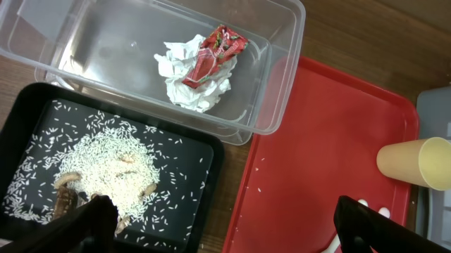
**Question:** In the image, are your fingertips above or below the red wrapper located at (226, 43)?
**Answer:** below

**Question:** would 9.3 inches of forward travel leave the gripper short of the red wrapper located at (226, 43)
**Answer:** yep

